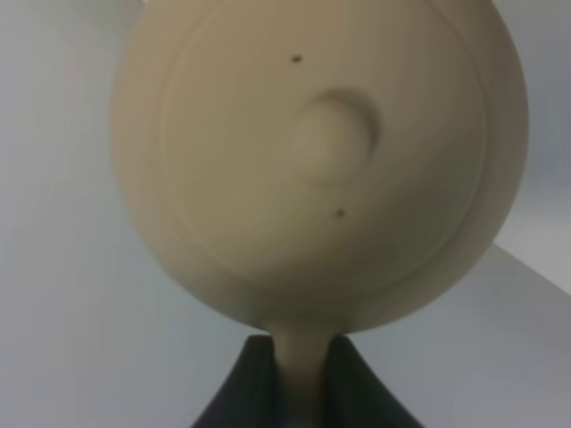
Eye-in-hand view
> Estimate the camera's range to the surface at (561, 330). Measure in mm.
~255 millimeters
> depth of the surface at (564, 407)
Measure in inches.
~10.6 inches
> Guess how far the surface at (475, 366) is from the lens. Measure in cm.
~26.3 centimeters
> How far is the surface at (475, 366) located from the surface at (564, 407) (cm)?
~5.1 centimeters
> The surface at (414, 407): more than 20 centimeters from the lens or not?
yep
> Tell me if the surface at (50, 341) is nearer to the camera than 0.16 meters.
nope
